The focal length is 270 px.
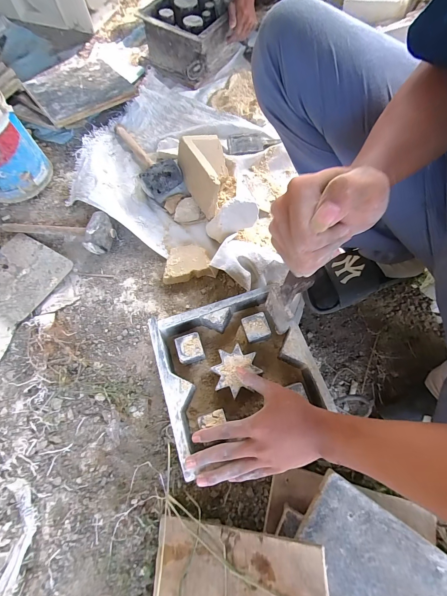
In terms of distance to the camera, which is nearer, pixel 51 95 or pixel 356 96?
pixel 356 96

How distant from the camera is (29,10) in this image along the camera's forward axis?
903 mm

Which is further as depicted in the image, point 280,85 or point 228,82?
point 228,82

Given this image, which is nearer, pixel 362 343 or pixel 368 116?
pixel 368 116

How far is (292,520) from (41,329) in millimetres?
554

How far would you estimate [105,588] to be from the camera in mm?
431

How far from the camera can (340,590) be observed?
365 millimetres

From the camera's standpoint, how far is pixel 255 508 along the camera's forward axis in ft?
1.507

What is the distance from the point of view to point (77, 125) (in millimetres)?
775

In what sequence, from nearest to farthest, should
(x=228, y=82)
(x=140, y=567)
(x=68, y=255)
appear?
(x=140, y=567) < (x=68, y=255) < (x=228, y=82)

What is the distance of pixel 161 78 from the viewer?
88.4 cm

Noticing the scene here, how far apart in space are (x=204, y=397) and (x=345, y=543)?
27.6cm

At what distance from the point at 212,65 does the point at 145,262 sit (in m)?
0.730

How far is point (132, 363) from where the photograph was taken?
55.4 cm

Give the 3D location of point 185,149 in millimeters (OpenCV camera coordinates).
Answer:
(-91, -352, 642)

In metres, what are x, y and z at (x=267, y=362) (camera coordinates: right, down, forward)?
(0.075, 0.108, 0.463)

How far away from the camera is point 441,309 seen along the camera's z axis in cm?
42.5

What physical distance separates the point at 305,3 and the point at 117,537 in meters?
0.811

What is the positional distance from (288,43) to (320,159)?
0.153 m

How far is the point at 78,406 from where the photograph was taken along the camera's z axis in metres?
0.528

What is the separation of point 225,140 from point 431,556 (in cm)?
92.5

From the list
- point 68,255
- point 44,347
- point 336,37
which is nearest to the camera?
point 336,37

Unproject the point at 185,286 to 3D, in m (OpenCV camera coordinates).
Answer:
(-0.085, -0.027, 0.617)
